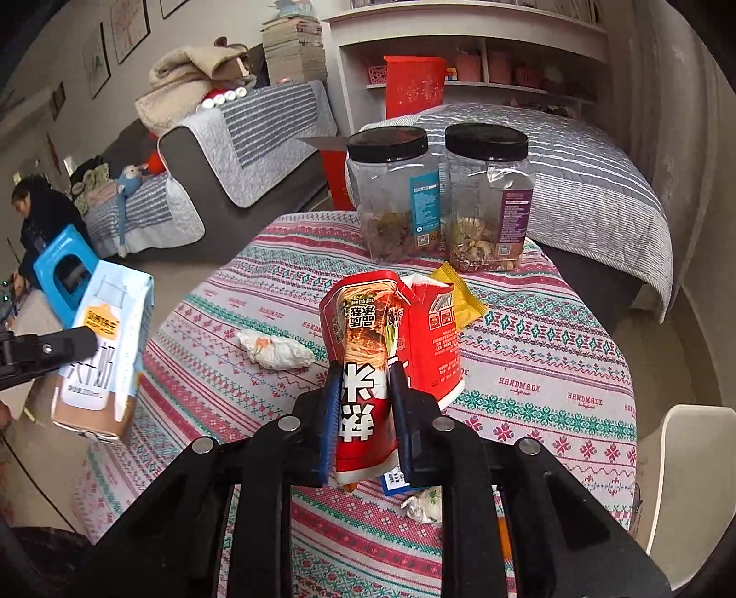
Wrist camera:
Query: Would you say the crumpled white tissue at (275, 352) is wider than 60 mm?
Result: No.
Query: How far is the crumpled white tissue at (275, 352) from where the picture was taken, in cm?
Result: Looks like 26.4 cm.
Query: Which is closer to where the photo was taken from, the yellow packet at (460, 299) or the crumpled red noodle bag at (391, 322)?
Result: The nearer one is the crumpled red noodle bag.
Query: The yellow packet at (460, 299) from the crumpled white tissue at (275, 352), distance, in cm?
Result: About 19.6 cm.
